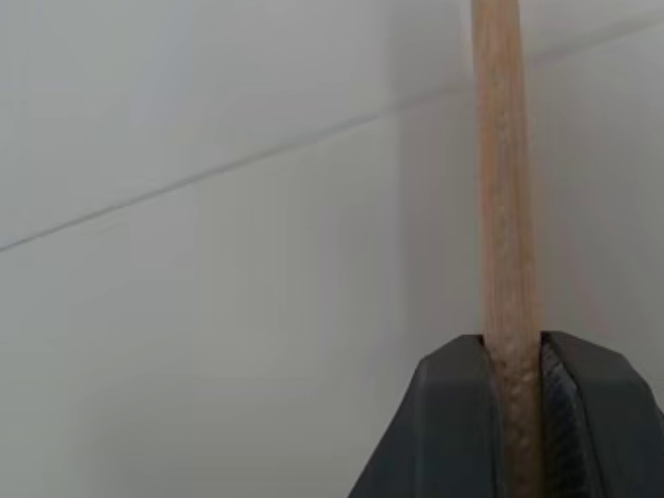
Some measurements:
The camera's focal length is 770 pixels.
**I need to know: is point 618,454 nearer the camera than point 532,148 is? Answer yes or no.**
Yes

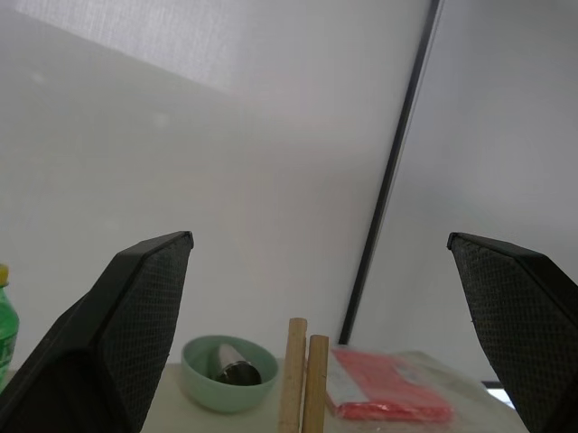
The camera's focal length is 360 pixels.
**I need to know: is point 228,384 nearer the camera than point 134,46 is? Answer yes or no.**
Yes

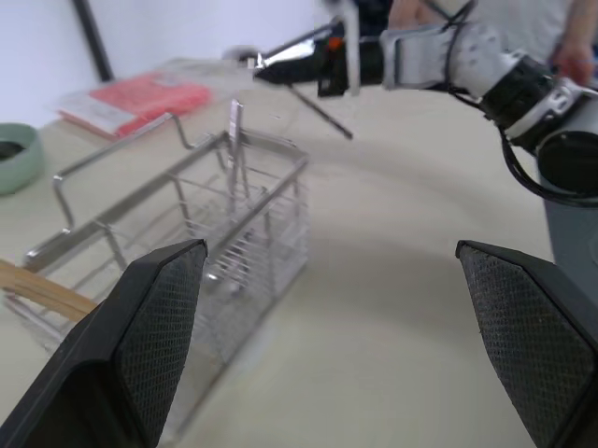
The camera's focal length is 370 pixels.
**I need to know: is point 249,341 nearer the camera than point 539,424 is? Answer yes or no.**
No

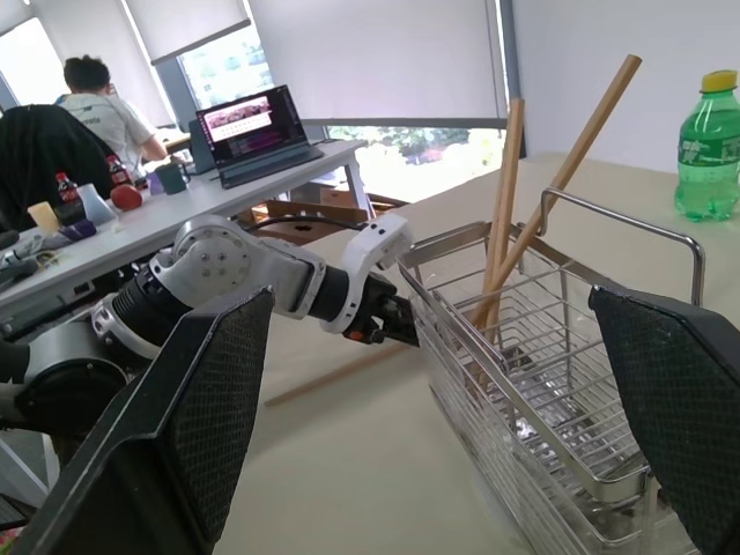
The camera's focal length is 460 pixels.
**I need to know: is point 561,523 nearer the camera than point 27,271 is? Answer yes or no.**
Yes

